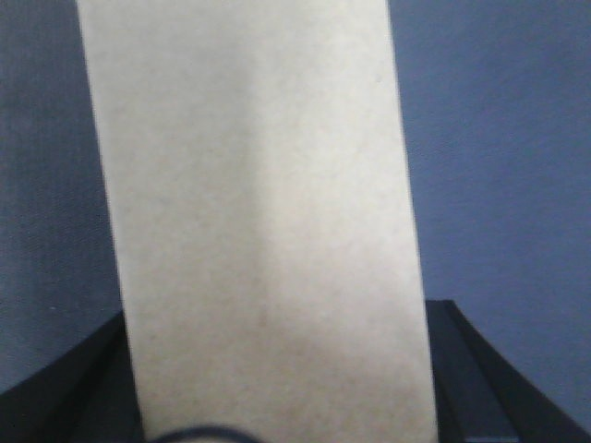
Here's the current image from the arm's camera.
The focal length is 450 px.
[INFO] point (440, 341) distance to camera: 93 millimeters
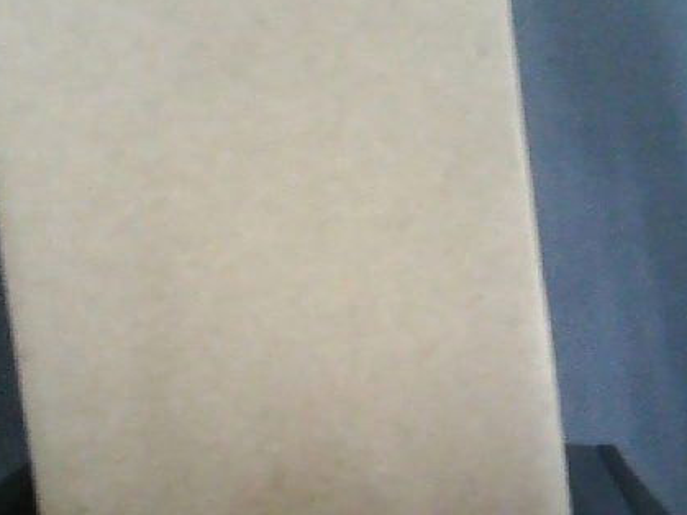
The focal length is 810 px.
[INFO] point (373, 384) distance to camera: 74 millimeters
